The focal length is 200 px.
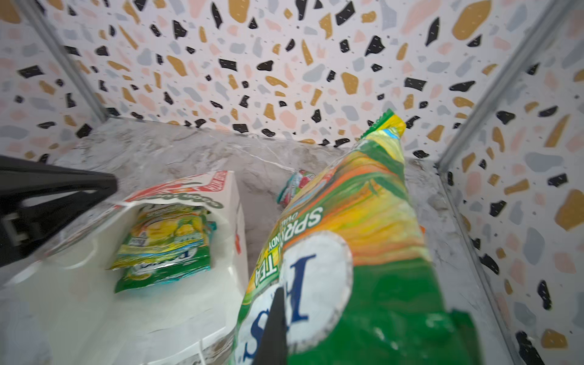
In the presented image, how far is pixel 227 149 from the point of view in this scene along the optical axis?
25.45 inches

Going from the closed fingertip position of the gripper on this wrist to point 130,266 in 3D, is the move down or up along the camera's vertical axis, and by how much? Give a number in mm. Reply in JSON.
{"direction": "down", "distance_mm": 71}

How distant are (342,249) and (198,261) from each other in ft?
1.081

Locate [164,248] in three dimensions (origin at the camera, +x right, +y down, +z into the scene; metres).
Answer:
(-0.198, 0.101, 0.328)

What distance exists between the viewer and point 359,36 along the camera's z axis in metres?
0.472

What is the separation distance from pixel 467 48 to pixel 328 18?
314mm

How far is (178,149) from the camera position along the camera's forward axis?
2.106ft

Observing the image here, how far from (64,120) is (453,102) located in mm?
1168

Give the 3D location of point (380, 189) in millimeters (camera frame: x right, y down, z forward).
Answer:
(39, 3, 86)

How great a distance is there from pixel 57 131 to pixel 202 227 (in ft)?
2.292

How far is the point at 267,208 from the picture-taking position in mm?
506

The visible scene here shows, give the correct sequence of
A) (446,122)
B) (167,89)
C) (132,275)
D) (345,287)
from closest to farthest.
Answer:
(345,287), (132,275), (446,122), (167,89)

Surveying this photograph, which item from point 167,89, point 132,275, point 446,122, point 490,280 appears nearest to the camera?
point 132,275

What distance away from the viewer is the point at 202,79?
62.0 cm

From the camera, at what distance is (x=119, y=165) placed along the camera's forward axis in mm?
594

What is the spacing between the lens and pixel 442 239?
46.2cm

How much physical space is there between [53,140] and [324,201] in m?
0.948

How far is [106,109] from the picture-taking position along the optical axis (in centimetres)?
76.2

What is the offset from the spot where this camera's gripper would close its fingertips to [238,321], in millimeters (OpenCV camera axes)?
(-27, 24, 22)

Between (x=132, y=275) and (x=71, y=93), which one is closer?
(x=132, y=275)

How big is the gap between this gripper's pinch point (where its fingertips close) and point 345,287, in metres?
0.039

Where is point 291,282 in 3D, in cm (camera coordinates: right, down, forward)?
(0.2, 3.7, 8.1)

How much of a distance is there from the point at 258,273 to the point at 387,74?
1.856 ft

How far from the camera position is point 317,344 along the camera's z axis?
0.060m

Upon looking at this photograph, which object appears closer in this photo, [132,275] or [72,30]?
[132,275]

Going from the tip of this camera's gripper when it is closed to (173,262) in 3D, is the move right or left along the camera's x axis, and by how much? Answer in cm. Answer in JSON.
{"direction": "left", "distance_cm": 18.6}

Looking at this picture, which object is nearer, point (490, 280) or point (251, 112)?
point (490, 280)
